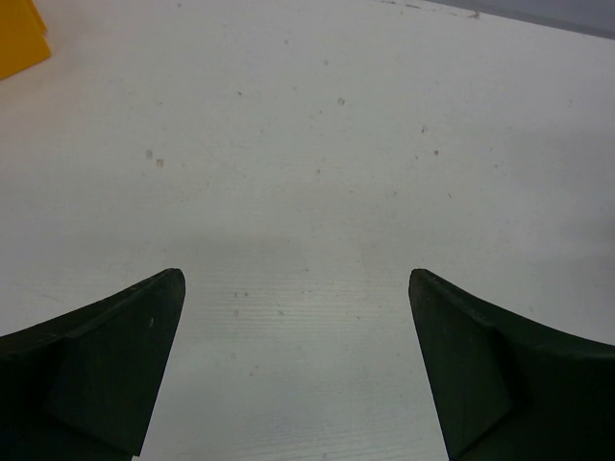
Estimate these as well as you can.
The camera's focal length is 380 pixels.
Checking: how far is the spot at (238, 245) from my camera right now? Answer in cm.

About 30.3 cm

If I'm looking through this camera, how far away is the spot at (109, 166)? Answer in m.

About 0.296 m

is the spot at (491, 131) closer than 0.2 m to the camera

No

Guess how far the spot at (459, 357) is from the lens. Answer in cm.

About 10.3 cm

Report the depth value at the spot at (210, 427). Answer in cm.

About 25.8 cm

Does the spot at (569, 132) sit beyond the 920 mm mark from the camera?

No

